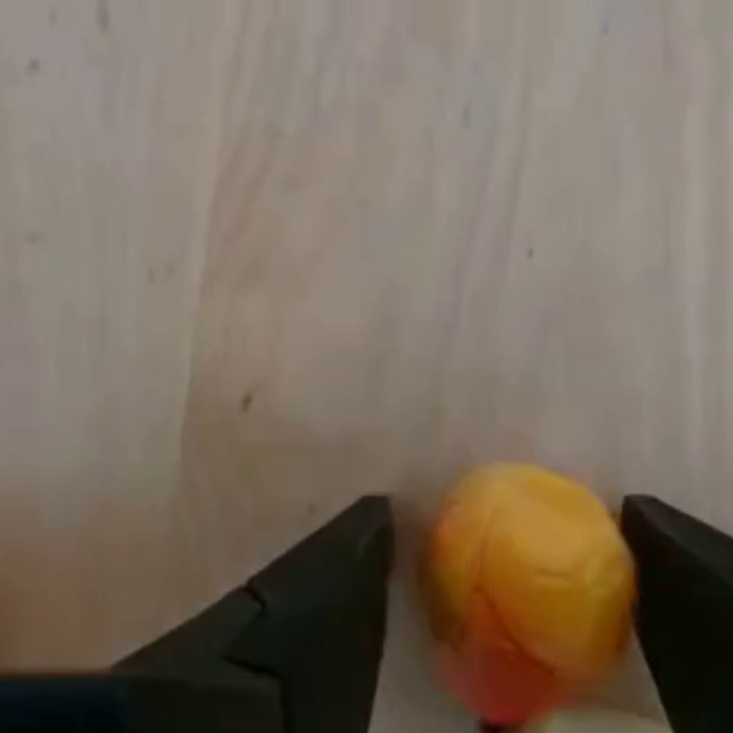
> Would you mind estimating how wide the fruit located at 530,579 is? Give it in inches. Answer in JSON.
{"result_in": 1.0}
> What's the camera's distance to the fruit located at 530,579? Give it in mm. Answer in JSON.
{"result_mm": 83}
